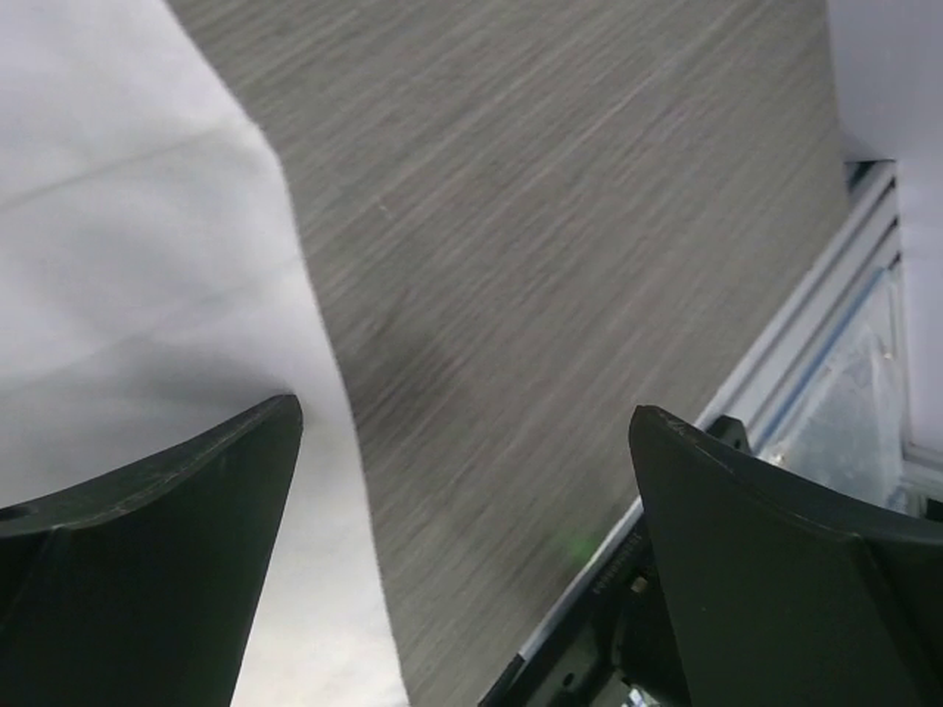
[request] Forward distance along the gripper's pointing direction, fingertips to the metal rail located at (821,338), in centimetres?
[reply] 14.9 centimetres
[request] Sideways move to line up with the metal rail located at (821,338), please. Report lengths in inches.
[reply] right 8.4 inches
